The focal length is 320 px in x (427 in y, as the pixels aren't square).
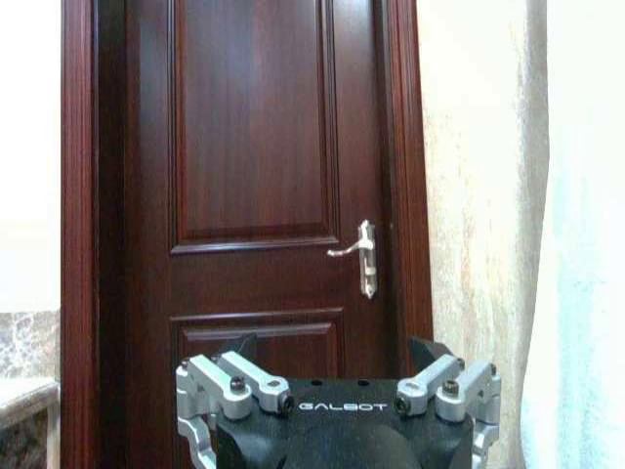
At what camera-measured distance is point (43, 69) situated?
0.763 meters

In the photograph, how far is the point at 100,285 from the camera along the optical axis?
73.8cm

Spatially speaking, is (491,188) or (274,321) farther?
(274,321)

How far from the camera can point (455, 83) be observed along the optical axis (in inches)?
29.30

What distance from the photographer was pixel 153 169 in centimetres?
84.1

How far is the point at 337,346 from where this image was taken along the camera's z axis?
812 millimetres

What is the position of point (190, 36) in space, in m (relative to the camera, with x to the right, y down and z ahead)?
(-0.344, -0.405, 0.861)

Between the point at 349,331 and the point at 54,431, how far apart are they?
693 millimetres

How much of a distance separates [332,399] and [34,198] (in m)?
0.917

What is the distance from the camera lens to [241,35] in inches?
33.92

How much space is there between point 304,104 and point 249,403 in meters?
0.785

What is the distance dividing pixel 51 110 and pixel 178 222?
343 mm

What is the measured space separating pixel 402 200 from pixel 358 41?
36.5cm

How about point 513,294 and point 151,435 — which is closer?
point 513,294

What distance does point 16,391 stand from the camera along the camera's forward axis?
25.31 inches

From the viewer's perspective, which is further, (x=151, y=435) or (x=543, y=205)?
(x=151, y=435)

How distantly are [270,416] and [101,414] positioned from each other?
0.807 metres

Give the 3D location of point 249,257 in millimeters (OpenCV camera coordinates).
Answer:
(-177, 42, 827)

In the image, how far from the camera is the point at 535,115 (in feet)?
2.407

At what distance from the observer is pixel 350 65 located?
84.8 cm

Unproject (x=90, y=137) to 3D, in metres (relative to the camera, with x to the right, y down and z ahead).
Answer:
(-0.530, -0.172, 0.737)
